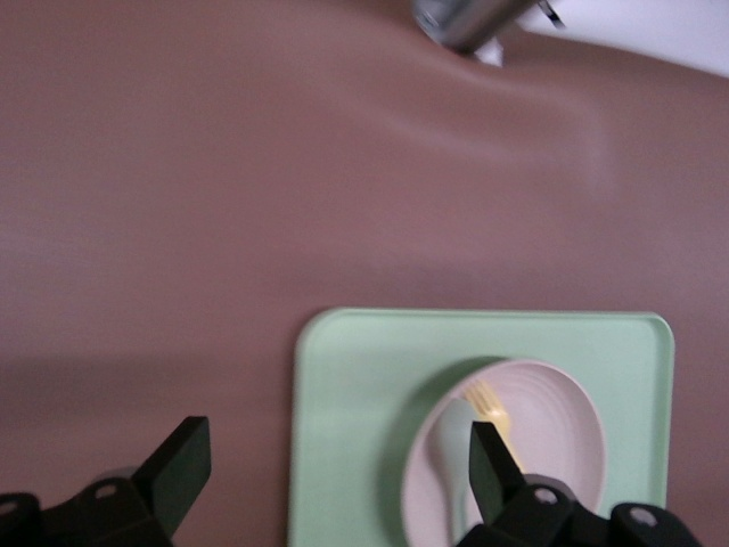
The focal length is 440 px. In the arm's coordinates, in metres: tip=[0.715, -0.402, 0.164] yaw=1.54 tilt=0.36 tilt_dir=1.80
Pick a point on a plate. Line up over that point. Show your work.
Plate: at (558, 435)
Where the gripper would land: (278, 367)
Error right in the picture ~ 0.237 m
Error up in the picture ~ -0.077 m
Picture right, in the arm's axes = (cos(yaw), sin(yaw)) = (cos(1.54), sin(1.54)) = (0.031, 1.000)
Picture up, in the arm's axes = (-sin(yaw), cos(yaw)) = (-1.000, 0.031)
Move = error right * picture right + error up * picture up = 0.237 * (0.031, 1.000) + (-0.077) * (-1.000, 0.031) = (0.084, 0.235) m
Target = tip + move = (0.715, -0.402) + (0.084, 0.235) = (0.799, -0.167) m
Length of the move = sqrt(0.084**2 + 0.235**2) = 0.250 m
Lined up before moving (within 0.02 m)? 0.250 >= 0.02, so no
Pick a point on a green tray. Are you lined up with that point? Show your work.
Green tray: at (376, 369)
Where the gripper would land: (278, 367)
Error right in the picture ~ 0.074 m
Error up in the picture ~ -0.007 m
Picture right, in the arm's axes = (cos(yaw), sin(yaw)) = (cos(1.54), sin(1.54)) = (0.031, 1.000)
Picture up, in the arm's axes = (-sin(yaw), cos(yaw)) = (-1.000, 0.031)
Move = error right * picture right + error up * picture up = 0.074 * (0.031, 1.000) + (-0.007) * (-1.000, 0.031) = (0.009, 0.074) m
Target = tip + move = (0.715, -0.402) + (0.009, 0.074) = (0.724, -0.328) m
Length of the move = sqrt(0.009**2 + 0.074**2) = 0.075 m
Lined up (within 0.02 m)? 0.075 >= 0.02, so no
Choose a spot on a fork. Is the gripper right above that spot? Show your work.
Fork: at (480, 393)
Where the gripper would land: (278, 367)
Error right in the picture ~ 0.154 m
Error up in the picture ~ -0.029 m
Picture right, in the arm's axes = (cos(yaw), sin(yaw)) = (cos(1.54), sin(1.54)) = (0.031, 1.000)
Picture up, in the arm's axes = (-sin(yaw), cos(yaw)) = (-1.000, 0.031)
Move = error right * picture right + error up * picture up = 0.154 * (0.031, 1.000) + (-0.029) * (-1.000, 0.031) = (0.034, 0.153) m
Target = tip + move = (0.715, -0.402) + (0.034, 0.153) = (0.749, -0.249) m
Length of the move = sqrt(0.034**2 + 0.153**2) = 0.157 m
Lined up (within 0.02 m)? 0.157 >= 0.02, so no
